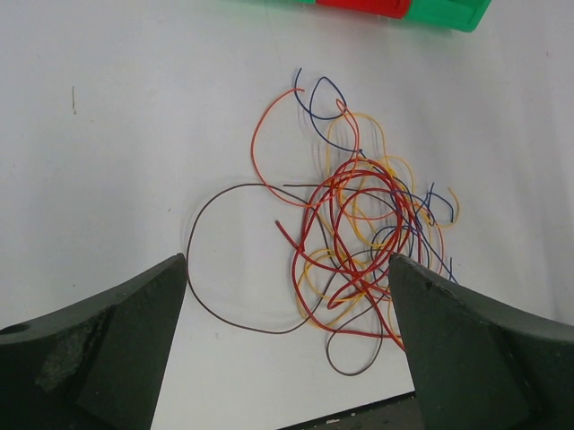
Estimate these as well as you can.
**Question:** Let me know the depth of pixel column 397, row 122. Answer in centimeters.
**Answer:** Approximately 43.5 cm

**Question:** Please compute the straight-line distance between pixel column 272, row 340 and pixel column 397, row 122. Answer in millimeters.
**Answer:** Approximately 299 mm

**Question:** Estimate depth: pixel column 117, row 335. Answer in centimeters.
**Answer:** Approximately 8.9 cm

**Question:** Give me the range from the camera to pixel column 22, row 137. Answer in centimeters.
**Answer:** Approximately 28.4 cm

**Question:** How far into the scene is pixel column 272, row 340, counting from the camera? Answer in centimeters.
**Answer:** Approximately 34.3 cm

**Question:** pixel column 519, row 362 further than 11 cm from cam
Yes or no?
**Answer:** No

